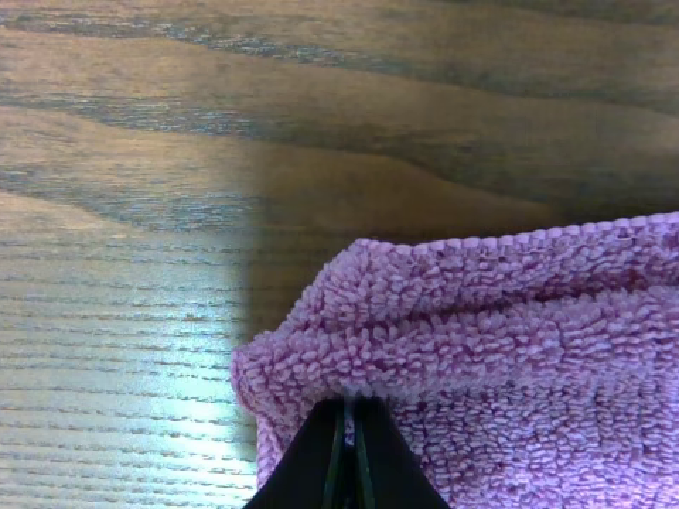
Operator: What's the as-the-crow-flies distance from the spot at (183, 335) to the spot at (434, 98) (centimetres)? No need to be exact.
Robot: 7 centimetres
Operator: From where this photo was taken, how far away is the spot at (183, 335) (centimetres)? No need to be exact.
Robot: I'd estimate 10 centimetres.
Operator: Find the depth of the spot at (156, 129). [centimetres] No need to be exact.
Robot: It's roughly 9 centimetres from the lens.
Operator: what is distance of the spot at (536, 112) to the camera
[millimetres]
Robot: 86 millimetres from the camera.
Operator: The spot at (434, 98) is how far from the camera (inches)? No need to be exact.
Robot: 3 inches, roughly.
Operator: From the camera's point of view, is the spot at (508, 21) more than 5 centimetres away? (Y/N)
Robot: Y
